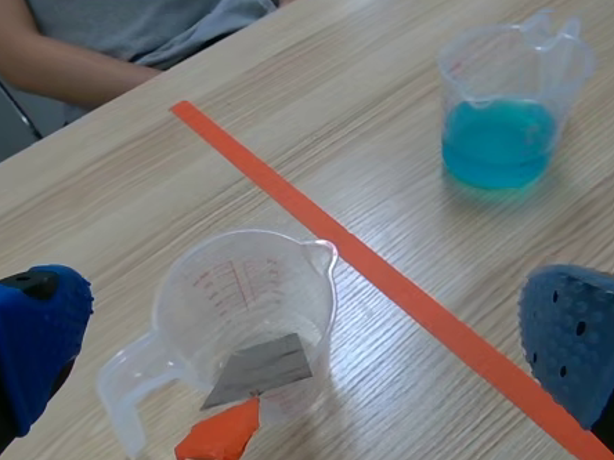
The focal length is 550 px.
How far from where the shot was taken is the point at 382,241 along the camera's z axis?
394mm

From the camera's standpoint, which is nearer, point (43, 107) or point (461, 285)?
point (461, 285)

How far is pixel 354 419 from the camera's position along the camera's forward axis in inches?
12.20

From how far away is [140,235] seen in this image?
0.425 meters

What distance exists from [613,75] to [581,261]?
0.209 metres

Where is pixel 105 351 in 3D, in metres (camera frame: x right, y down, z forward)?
(-0.138, 0.083, 0.357)

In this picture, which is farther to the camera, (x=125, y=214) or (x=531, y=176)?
(x=125, y=214)

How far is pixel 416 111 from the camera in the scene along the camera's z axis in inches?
19.08

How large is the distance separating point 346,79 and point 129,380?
0.366 meters

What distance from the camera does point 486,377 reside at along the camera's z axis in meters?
0.319

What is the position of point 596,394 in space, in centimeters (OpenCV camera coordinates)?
(4.7, 2.7, 9.1)

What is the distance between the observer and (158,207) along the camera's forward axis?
17.47 inches

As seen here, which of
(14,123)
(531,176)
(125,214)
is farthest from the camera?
(14,123)

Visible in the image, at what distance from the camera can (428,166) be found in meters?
0.439

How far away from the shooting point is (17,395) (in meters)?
0.086

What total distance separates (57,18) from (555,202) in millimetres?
708

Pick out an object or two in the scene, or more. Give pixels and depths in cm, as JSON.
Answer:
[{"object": "blade", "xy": [256, 372], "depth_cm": 25.7}]

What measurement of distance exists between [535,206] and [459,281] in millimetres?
86
